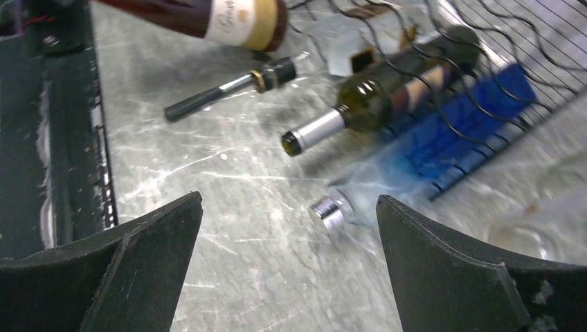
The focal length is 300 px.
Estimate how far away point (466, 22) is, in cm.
49.1
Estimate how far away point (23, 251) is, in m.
0.318
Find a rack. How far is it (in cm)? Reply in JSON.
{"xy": [529, 30], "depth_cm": 49.4}
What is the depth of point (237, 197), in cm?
35.7
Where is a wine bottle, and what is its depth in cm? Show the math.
Location: (382, 93)
Endpoints: (366, 68), (395, 117)
Apparent size = √((395 − 366)² + (117 − 68)²) = 57 px
Physical size ≈ 6.6 cm
Distance = focal length × physical size ÷ apparent size = 300 × 6.6 ÷ 57 = 34.7 cm
